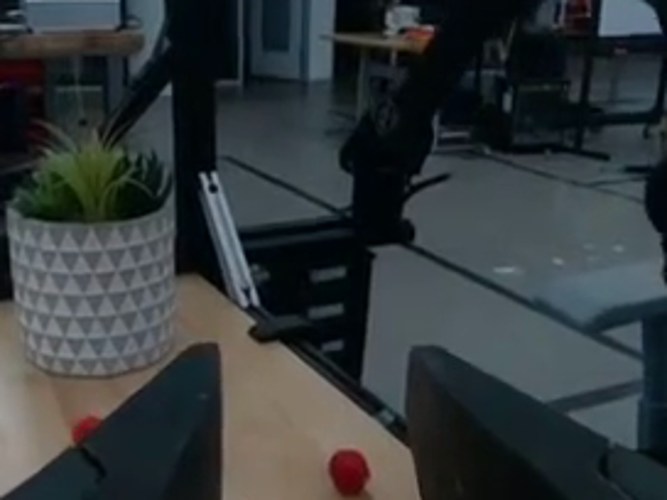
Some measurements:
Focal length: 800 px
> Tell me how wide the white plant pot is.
126 mm.
